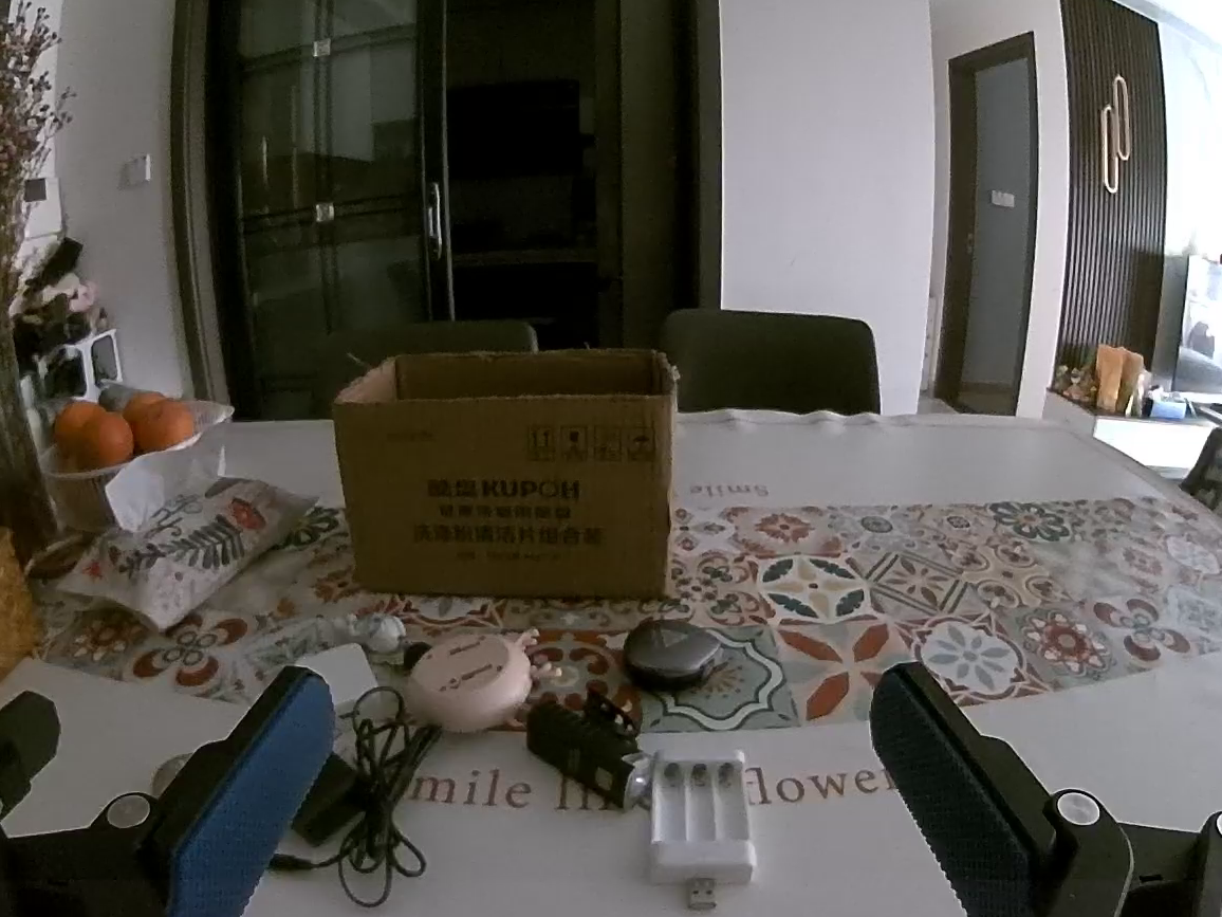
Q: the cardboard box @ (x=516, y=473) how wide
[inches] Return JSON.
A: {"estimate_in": 8.8}
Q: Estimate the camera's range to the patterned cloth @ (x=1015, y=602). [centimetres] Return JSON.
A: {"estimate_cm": 43.2}
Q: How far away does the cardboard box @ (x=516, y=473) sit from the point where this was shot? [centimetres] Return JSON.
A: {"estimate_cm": 42.0}
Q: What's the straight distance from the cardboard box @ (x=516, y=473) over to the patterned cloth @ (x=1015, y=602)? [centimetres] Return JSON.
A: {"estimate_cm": 39.4}
